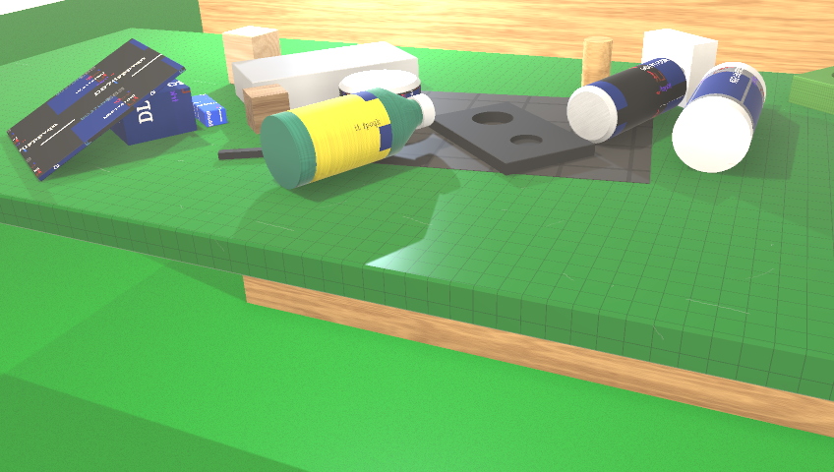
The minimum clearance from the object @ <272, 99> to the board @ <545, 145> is 14 centimeters.
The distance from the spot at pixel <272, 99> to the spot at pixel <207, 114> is 8 centimeters.
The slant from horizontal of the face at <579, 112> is 90°.
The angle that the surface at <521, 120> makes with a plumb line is 90°.
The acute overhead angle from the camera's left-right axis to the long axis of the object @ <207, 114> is 59°.
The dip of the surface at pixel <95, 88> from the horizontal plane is 27°.
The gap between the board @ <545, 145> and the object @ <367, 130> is 2 centimeters.
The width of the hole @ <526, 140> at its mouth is 3 centimeters.
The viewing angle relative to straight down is 63°.
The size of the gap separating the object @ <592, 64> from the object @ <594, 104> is 5 centimeters.
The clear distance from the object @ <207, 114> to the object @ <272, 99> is 2 centimeters.
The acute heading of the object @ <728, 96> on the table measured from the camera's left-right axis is 63°.
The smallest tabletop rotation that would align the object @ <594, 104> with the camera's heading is 46°.
